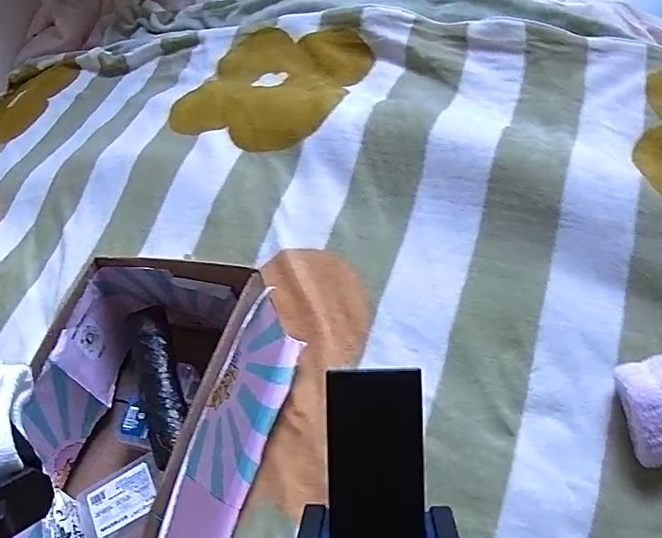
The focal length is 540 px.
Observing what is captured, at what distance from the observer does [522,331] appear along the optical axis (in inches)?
15.81

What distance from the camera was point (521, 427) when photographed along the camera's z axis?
0.36 metres

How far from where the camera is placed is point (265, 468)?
366 millimetres

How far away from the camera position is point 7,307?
0.52m

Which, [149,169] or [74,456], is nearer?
[74,456]

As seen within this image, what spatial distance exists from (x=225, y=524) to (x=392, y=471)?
267mm

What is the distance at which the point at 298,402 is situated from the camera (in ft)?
1.29

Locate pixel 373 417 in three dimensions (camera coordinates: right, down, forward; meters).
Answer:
(0.009, 0.031, 0.110)

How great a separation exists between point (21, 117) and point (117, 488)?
0.73 metres

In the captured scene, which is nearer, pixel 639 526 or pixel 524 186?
pixel 639 526

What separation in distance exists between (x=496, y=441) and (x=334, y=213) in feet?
0.84

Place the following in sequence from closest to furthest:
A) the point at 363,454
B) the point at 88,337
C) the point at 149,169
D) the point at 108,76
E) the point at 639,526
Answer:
the point at 363,454, the point at 639,526, the point at 88,337, the point at 149,169, the point at 108,76

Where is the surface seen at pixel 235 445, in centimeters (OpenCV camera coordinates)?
(-6.6, 11.8, 34.4)

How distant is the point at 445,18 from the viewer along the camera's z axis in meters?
0.63

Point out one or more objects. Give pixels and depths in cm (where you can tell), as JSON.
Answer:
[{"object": "pink hair tie", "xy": [657, 421]}, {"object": "flowered blanket", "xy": [547, 186], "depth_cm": 46.8}]

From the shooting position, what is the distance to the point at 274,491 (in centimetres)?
35.5

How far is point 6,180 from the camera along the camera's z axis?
0.68 m

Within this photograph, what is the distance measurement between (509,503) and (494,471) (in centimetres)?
2.7
